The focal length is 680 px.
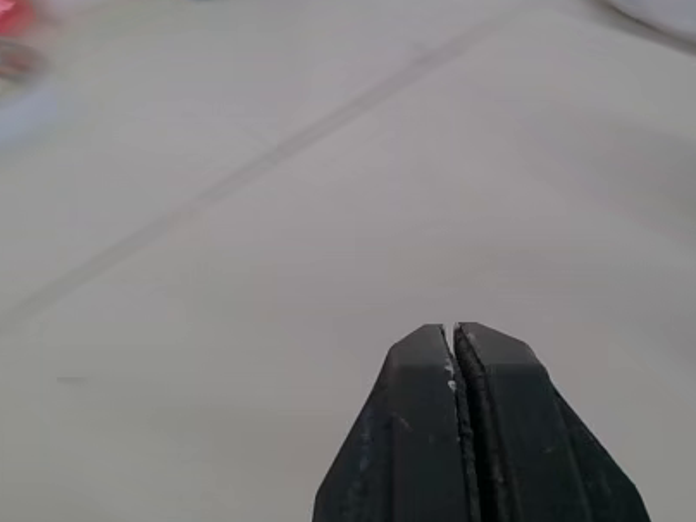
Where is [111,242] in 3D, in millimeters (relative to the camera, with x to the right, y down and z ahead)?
(-84, -7, 249)

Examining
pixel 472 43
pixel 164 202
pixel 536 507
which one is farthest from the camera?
pixel 472 43

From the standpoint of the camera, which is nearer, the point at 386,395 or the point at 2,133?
the point at 386,395

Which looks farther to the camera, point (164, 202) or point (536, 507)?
point (164, 202)

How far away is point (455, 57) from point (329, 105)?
0.085 m

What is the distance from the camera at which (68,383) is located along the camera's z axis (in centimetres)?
19.9

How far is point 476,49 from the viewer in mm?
373

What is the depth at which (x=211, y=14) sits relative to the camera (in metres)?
0.414

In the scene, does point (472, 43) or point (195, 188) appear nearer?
point (195, 188)

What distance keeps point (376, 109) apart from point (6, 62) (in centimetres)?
19.1

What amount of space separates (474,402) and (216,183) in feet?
0.721

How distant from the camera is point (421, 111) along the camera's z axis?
32.1 centimetres

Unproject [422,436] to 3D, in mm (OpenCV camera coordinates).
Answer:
(7, 17, 66)

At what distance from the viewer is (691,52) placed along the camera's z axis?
37.4 centimetres

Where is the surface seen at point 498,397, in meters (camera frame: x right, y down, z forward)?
(0.016, 0.014, 0.070)

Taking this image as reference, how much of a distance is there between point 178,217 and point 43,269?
50 millimetres

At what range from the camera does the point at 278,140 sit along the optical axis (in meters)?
0.302

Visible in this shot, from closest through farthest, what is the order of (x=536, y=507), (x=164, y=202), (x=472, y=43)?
1. (x=536, y=507)
2. (x=164, y=202)
3. (x=472, y=43)

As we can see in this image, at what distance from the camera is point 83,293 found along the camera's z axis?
228 millimetres

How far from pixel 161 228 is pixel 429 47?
19.5cm

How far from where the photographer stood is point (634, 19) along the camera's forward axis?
40.8 centimetres

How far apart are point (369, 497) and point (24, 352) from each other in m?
0.177

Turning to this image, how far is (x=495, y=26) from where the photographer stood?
399 mm
